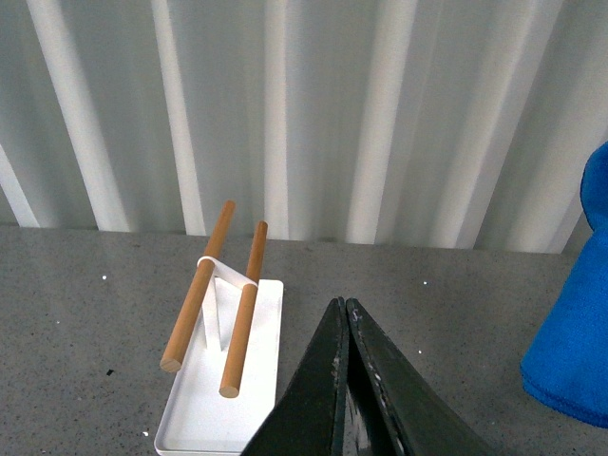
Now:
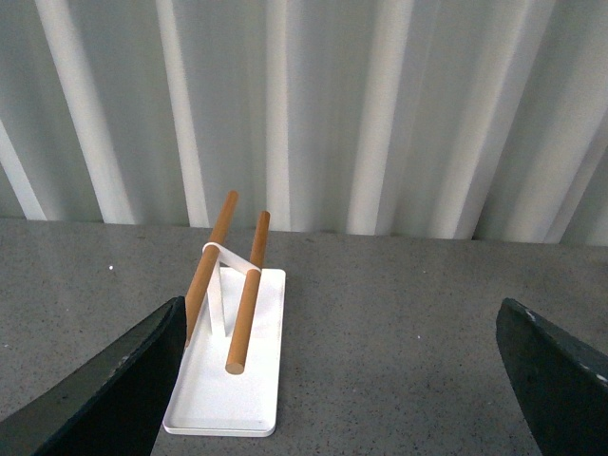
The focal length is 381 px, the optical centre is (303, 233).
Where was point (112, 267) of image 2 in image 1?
[106, 277]
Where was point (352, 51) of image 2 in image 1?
[353, 57]
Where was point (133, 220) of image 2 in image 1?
[128, 228]
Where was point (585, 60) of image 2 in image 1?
[591, 68]
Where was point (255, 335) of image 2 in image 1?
[251, 350]
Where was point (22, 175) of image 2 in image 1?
[14, 181]
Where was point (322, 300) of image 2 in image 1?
[320, 313]
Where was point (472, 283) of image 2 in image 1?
[474, 295]
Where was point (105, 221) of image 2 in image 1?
[100, 229]
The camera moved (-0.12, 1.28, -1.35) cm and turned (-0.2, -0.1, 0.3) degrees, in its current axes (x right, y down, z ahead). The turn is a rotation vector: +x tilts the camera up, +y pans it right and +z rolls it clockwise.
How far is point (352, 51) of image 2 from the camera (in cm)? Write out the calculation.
In image 1: (353, 57)
Lens distortion: small
Without the rotation = (353, 57) rotated by (0.2, 0.1, -0.3) degrees = (353, 55)
Parallax in y = 55 - 51 = 4 px, too small to triangulate
Depth ~ 53.2 cm
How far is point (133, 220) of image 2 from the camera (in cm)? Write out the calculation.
In image 1: (128, 228)
Lens distortion: small
Without the rotation = (128, 228) rotated by (0.2, 0.1, -0.3) degrees = (129, 228)
Parallax in y = 228 - 220 = 8 px, too small to triangulate
Depth ~ 67.0 cm
